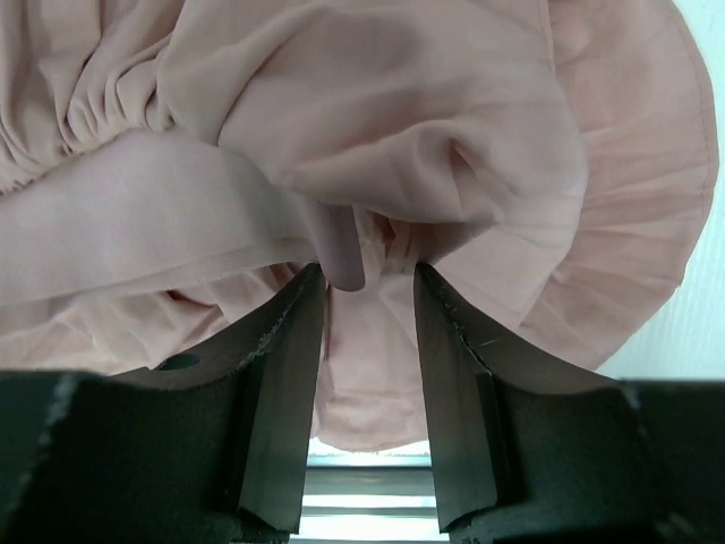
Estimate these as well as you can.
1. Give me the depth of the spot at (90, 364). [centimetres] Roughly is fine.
About 22 cm.
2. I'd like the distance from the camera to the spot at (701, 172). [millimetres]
About 216 mm.
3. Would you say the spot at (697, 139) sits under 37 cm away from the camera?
Yep.
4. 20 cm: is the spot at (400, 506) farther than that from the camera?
Yep.
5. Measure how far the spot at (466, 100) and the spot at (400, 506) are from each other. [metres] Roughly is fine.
About 0.27 m.
